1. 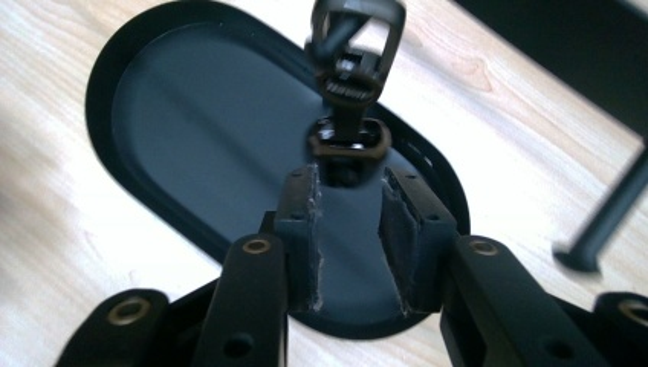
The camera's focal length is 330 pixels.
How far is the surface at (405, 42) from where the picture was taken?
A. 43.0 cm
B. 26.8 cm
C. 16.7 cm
B
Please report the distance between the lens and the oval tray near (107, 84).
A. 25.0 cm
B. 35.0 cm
A
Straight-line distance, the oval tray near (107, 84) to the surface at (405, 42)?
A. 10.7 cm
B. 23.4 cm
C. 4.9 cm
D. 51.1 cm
B
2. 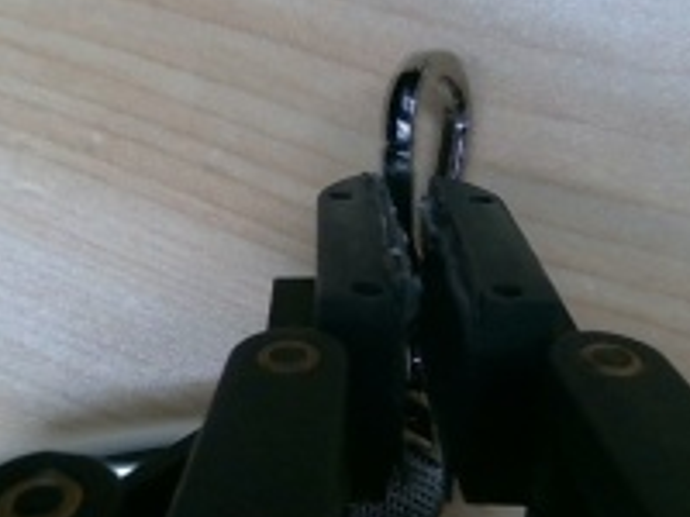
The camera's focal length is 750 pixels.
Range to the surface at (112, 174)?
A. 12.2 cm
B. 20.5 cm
A
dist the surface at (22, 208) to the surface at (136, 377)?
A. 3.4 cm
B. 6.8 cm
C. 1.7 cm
A
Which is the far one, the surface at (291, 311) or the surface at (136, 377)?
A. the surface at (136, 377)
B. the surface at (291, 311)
A
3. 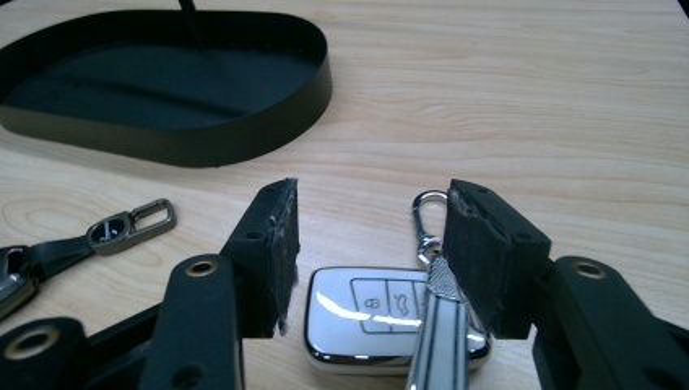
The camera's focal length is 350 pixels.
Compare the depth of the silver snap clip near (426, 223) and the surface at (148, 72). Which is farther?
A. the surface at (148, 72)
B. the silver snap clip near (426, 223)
A
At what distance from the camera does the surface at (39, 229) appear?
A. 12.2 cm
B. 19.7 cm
B
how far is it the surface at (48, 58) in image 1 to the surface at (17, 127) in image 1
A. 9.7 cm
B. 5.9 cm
B
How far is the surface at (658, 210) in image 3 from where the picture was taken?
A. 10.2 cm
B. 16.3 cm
B
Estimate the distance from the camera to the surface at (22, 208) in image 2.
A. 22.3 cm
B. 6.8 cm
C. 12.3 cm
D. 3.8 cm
C
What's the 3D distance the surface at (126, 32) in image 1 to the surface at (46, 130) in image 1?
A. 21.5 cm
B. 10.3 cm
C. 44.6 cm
B
